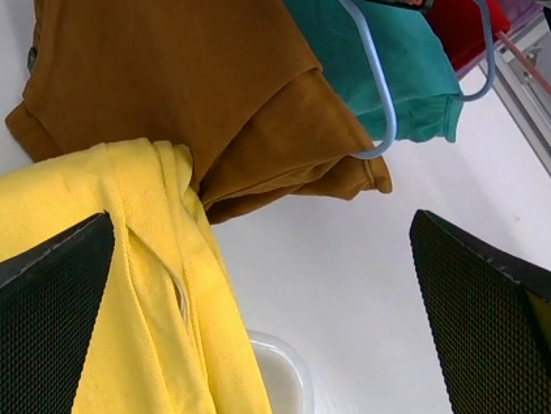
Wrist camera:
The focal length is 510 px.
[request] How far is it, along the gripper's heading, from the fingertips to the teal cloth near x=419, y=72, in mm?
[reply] Close to 137mm.
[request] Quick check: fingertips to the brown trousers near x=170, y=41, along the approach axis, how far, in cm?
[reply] Roughly 15.1cm.
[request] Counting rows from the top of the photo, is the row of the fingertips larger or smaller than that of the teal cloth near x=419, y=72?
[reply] The row number is larger for the fingertips.
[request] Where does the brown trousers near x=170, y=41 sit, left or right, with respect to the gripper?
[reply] left
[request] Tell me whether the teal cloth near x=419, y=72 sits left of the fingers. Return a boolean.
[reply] false
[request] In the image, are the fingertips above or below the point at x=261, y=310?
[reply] The fingertips appear above the point at x=261, y=310 in the image.
